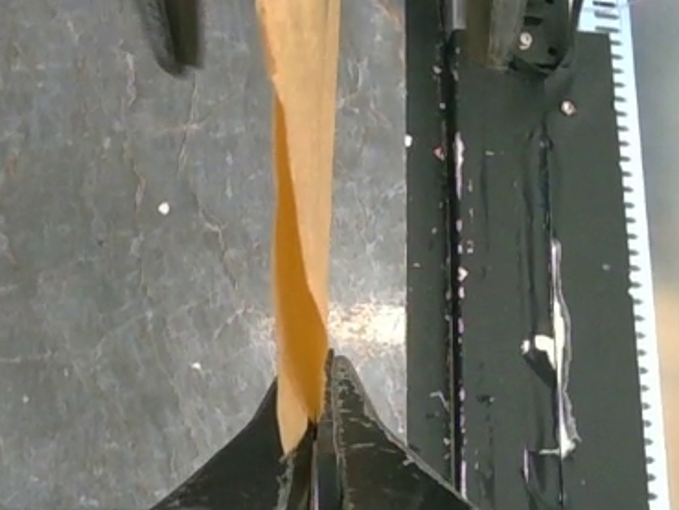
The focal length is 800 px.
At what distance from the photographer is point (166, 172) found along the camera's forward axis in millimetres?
491

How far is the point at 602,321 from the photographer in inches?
19.61

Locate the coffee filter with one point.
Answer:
[299,107]

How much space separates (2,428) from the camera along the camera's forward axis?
435 millimetres

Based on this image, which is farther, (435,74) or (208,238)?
(435,74)

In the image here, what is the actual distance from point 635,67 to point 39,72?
0.399 meters

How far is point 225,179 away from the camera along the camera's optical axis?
495 millimetres

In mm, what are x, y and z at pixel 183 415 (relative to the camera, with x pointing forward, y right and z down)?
(451, -89, 92)

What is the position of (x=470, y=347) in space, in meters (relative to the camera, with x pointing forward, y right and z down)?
(0.485, 0.079, 0.056)

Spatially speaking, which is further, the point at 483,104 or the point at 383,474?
the point at 483,104

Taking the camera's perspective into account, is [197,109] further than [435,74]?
No

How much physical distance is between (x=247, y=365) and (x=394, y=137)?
6.92 inches

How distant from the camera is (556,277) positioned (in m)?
0.502

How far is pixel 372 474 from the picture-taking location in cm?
9.0

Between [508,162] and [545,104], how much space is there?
0.052 metres

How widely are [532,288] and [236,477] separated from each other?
0.433m

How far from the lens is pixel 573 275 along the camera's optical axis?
50.4cm

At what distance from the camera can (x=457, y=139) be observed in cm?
52.4
